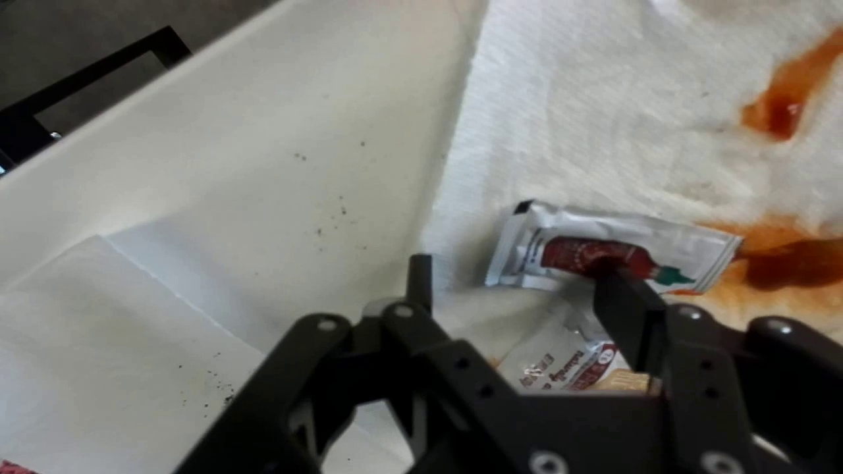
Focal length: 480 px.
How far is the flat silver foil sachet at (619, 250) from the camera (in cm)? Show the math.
True size ≈ 7.8 cm
Endpoints: (497, 242), (733, 258)
Size in pixels = √((733 − 497)² + (258 − 242)²) = 237 px
Distance from the camera = focal length × true size ÷ size in pixels = 480 × 7.8 ÷ 237 = 15.8 cm
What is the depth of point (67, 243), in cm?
18.0
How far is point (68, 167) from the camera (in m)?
0.159
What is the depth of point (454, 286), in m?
0.174
